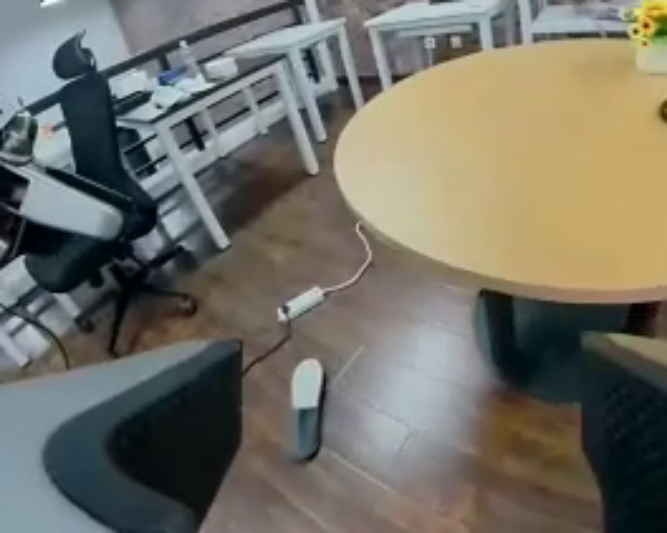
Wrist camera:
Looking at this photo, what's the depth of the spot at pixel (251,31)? 12.8 ft
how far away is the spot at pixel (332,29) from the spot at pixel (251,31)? 5.6 ft
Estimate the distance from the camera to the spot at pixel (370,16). 10.4 ft
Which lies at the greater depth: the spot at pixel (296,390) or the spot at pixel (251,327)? The spot at pixel (251,327)
